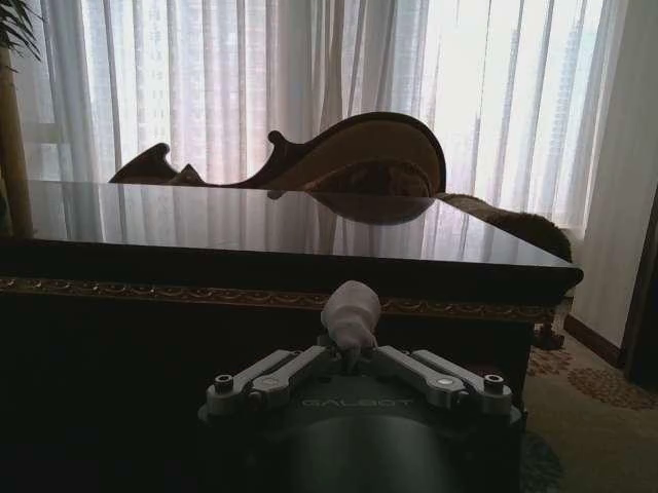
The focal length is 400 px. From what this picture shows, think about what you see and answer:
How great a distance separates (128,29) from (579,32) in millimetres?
2606

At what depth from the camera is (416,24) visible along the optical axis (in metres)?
2.299

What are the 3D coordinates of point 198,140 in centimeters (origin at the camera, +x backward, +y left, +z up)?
(-246.6, 77.5, 67.5)

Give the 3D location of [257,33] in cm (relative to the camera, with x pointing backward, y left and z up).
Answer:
(-232.1, 39.1, 126.1)

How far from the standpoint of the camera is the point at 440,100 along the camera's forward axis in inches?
93.63

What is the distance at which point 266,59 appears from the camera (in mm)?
2350

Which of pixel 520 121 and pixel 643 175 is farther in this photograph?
pixel 520 121

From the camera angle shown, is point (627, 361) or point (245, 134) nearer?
point (627, 361)

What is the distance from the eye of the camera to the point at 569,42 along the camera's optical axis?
227.4 cm

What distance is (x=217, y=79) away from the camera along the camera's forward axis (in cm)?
238.4

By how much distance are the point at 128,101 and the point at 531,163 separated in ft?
8.104

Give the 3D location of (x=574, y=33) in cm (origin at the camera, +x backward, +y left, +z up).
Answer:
(-226.2, -141.9, 123.3)

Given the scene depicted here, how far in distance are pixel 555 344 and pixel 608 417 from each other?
1.541 feet

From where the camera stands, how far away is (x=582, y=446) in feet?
4.155

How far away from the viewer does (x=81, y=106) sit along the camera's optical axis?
2444 mm

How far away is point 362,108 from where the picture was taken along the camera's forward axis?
240.4 cm

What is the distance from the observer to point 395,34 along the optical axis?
2317mm

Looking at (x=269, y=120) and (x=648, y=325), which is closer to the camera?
(x=648, y=325)

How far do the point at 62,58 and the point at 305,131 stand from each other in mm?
1528

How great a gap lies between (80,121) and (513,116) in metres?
2.633

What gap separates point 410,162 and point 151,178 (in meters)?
1.192
